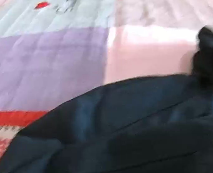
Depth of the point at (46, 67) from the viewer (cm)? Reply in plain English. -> About 33.3 cm from the camera.
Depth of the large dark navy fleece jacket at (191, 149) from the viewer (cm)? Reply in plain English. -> About 11.7 cm from the camera.
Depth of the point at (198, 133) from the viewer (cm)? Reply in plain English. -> About 12.2 cm from the camera.
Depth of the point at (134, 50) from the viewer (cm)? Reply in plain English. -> About 34.6 cm from the camera.
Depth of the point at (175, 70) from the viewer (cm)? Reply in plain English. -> About 30.4 cm from the camera.
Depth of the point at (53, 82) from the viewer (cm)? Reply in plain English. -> About 30.3 cm from the camera.
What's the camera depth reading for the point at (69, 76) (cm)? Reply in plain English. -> 31.0 cm from the camera.
